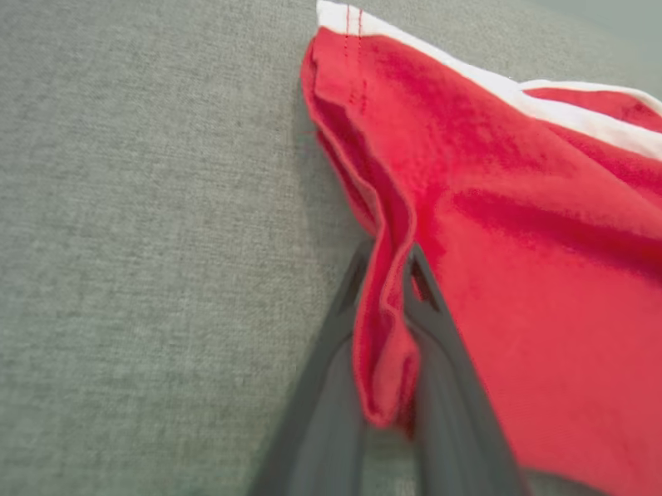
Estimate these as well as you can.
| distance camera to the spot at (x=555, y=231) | 13.3 centimeters |
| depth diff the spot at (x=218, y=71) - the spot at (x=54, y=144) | 2.8 centimeters |
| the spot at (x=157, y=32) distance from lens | 15.3 centimeters |
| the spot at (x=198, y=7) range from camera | 16.7 centimeters |
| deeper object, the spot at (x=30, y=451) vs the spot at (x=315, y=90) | the spot at (x=315, y=90) |
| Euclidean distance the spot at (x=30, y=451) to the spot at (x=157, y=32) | 13.8 centimeters |
